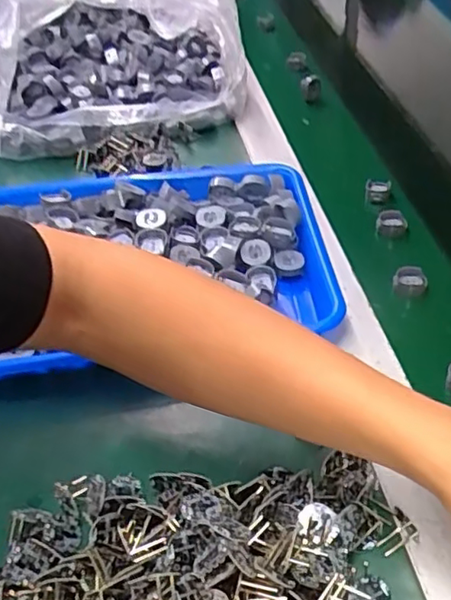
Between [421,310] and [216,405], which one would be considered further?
[421,310]

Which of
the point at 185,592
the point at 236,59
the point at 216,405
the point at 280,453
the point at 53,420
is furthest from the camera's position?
the point at 236,59

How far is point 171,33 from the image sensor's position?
2.696ft

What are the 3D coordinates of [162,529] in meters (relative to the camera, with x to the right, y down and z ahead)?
(-0.035, 0.129, 0.328)

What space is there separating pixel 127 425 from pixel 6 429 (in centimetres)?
8.3

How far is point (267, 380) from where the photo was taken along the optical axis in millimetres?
314

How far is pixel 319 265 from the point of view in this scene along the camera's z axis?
51.1cm

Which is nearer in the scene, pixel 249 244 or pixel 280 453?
pixel 280 453

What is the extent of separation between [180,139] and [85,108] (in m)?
0.100

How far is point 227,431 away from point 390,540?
0.453 ft

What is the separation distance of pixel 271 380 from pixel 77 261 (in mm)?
119

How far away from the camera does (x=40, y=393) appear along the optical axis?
0.467m

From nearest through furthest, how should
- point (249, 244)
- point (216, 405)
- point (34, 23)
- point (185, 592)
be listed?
1. point (185, 592)
2. point (216, 405)
3. point (249, 244)
4. point (34, 23)

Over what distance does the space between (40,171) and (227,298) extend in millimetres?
465

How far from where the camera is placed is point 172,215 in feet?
1.881

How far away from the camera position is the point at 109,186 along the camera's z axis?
0.613 meters

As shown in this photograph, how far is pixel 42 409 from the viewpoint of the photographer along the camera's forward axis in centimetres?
45.3

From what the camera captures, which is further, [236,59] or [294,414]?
[236,59]

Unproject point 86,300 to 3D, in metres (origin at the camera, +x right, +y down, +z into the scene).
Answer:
(-0.072, 0.003, 0.342)

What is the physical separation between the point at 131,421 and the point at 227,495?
4.35 inches

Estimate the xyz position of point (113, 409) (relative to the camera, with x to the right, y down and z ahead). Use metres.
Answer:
(-0.080, 0.081, 0.445)

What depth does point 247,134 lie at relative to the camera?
76.6 cm

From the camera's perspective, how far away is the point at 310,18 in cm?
143.9
